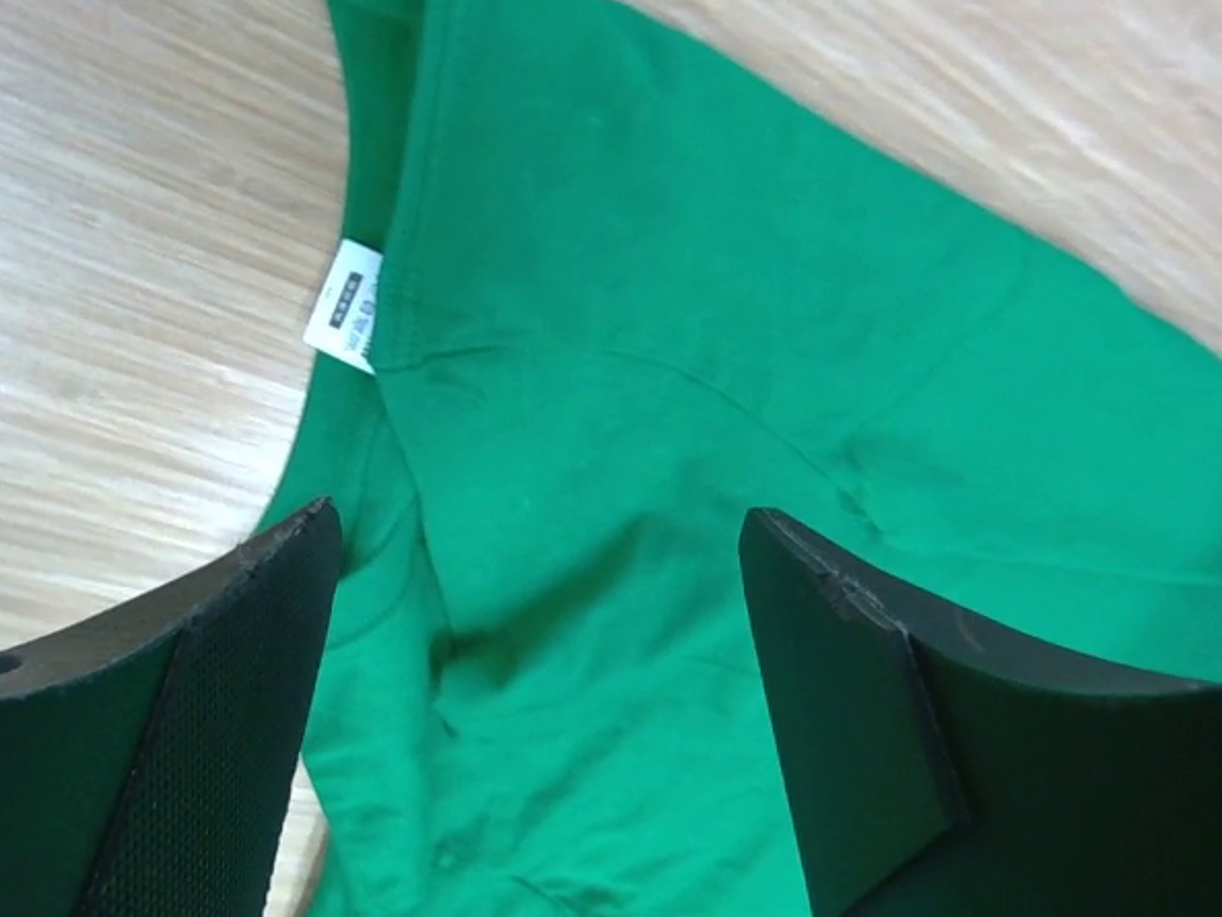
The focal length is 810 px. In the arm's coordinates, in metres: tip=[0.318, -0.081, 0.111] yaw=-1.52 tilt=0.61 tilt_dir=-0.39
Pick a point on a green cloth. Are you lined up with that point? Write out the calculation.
Green cloth: at (674, 308)
Where the gripper would land, going straight down: (457, 390)
Gap right in the picture ≈ 0.069 m
Gap up in the picture ≈ 0.020 m
Picture right, in the arm's axes = (cos(yaw), sin(yaw)) = (cos(-1.52), sin(-1.52)) = (0.051, -0.999)
Picture up, in the arm's axes = (-sin(yaw), cos(yaw)) = (0.999, 0.051)
Move = gap right × picture right + gap up × picture up = 0.069 × (0.051, -0.999) + 0.020 × (0.999, 0.051) = (0.023, -0.068) m
New position = tip + move = (0.318, -0.081) + (0.023, -0.068) = (0.341, -0.149) m
Length of the move = √(0.023² + (-0.068)²) = 0.072 m
Lined up (within 0.02 m)? 0.072 ≥ 0.02, so no
